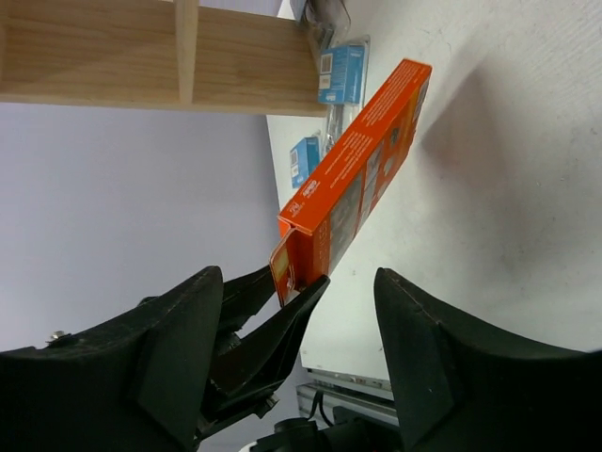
Do you think the spot at (87, 319) or the spot at (327, 234) is closer to the camera?
=> the spot at (327, 234)
What's the range from the camera to the spot at (152, 222)? A rough figure will do. Don't use digits.
=> seventy-six centimetres
If I'm looking through this camera, how far away is the spot at (246, 62)? A rough figure will do. Don't use digits.
=> fifty-five centimetres
If I'm looking through this camera, how far away is the spot at (325, 41)? A rough figure will do. Don't use digits.
=> fifty-four centimetres
please estimate depth for the spot at (126, 126)
A rough figure will do. Don't use digits.
=> eighty-one centimetres
how far away is the spot at (278, 234) from the camera in this shot
A rough figure will do. Don't use digits.
=> eighty-five centimetres
